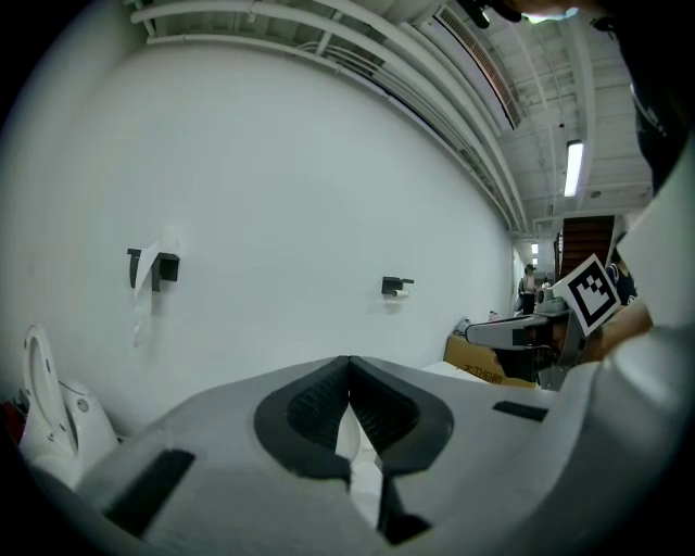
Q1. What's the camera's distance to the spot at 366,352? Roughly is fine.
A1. Maybe 35 inches.

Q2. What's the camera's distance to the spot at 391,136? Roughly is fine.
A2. Maybe 38 inches.

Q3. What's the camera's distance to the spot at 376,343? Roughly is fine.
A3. Maybe 37 inches.

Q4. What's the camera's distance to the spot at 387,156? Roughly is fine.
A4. Maybe 37 inches.

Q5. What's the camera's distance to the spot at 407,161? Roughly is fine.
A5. Maybe 41 inches.

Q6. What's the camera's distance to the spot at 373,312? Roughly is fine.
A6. Maybe 36 inches.

